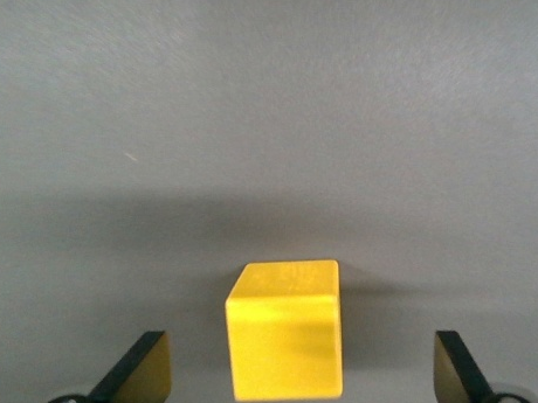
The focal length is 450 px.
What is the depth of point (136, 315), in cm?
24.1
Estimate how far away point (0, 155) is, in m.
0.231
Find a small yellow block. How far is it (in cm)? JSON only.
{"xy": [281, 303], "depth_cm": 18.4}
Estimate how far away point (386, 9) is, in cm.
22.0
